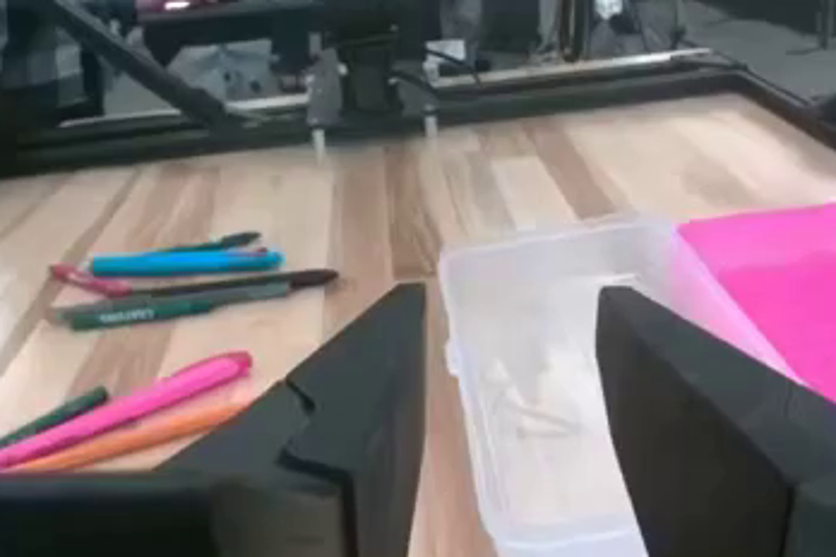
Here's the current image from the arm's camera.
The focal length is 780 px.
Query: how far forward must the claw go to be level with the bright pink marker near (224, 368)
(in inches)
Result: 10 in
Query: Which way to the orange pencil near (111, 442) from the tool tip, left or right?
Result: Left
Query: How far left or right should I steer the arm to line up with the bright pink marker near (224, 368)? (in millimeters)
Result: 124 mm left
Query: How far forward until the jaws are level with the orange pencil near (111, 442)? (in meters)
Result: 0.20 m
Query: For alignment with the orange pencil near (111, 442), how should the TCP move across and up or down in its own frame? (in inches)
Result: 7 in left; 7 in down
